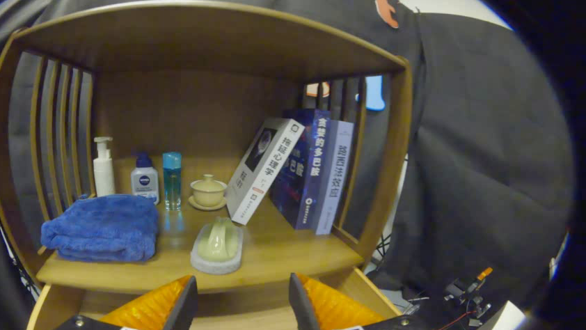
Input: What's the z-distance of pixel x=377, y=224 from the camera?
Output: 14.1in
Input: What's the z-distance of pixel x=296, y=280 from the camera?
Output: 5.0in
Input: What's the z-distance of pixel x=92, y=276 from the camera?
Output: 6.8in
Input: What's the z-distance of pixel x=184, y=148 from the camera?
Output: 20.2in
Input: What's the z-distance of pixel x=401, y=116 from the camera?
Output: 13.0in
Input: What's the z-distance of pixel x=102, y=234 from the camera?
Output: 8.1in
